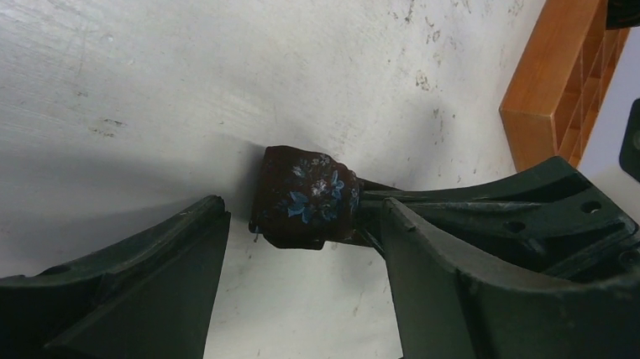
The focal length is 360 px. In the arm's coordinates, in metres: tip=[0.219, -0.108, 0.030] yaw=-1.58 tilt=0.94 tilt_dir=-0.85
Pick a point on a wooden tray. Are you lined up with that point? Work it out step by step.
Wooden tray: pixel (549, 109)
Spot straight below the gripper: (301, 203)
Gap right in the picture ≈ 0.306 m
Gap up in the picture ≈ 0.005 m
Picture right, in the arm's axes = (cos(yaw), sin(yaw)) = (cos(-1.58), sin(-1.58)) = (-0.009, -1.000)
Picture up, in the arm's axes = (-sin(yaw), cos(yaw)) = (1.000, -0.009)
Move = gap right * picture right + gap up * picture up = 0.306 * (-0.009, -1.000) + 0.005 * (1.000, -0.009) = (0.002, -0.306) m
Goal = tip + move = (0.219, -0.108) + (0.002, -0.306) = (0.221, -0.414) m
Distance to move = sqrt(0.002^2 + (-0.306)^2) = 0.306 m
Lined up (within 0.02 m)? 0.306 >= 0.02, so no
